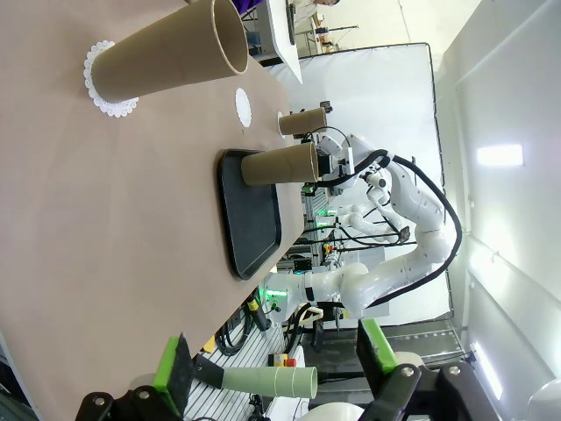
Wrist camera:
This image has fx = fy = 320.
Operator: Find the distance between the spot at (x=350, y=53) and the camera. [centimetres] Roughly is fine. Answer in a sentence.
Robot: The distance from the camera to the spot at (x=350, y=53) comes out to 339 cm.
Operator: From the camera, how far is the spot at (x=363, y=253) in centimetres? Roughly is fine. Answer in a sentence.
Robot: In this image, the depth of the spot at (x=363, y=253) is roughly 313 cm.
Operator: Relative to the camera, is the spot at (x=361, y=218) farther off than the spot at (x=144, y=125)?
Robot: Yes.
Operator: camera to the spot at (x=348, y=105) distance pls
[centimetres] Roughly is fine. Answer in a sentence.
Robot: Measured from the camera, the spot at (x=348, y=105) is 352 cm away.
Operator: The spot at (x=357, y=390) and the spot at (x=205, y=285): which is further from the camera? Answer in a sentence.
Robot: Of the spot at (x=357, y=390) and the spot at (x=205, y=285), the one farther from the camera is the spot at (x=357, y=390).
